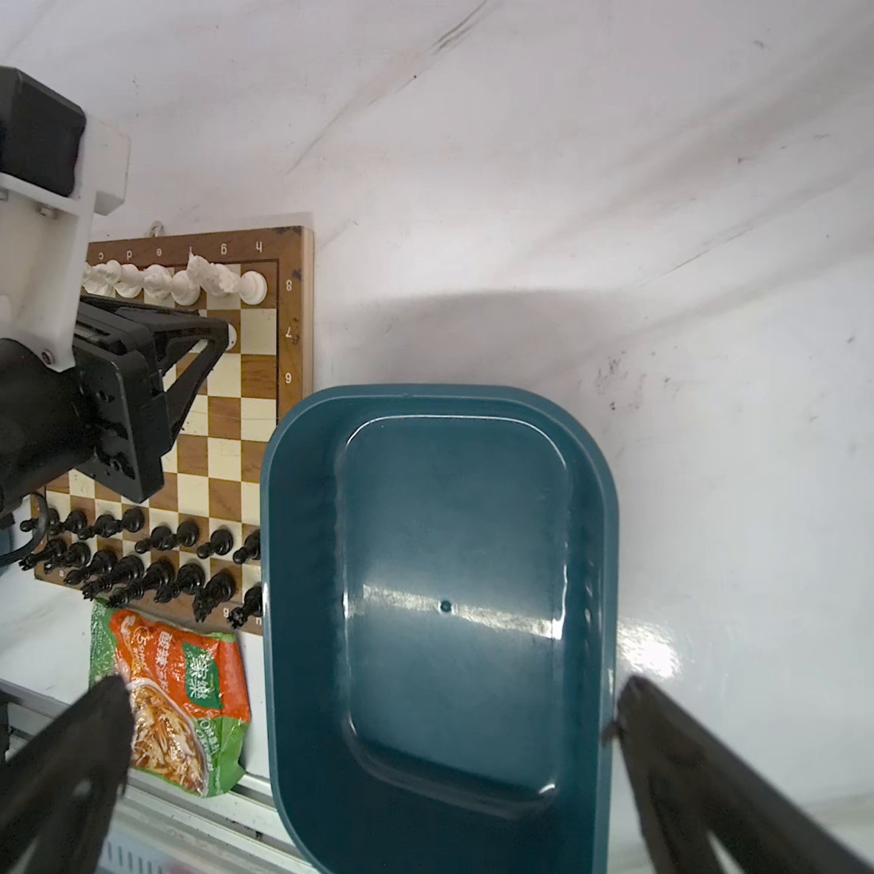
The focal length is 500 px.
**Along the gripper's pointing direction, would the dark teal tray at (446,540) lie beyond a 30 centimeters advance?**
No

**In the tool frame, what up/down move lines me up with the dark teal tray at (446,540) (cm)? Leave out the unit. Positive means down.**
+9.8

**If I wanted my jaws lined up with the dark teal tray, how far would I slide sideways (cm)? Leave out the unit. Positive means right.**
+4.5

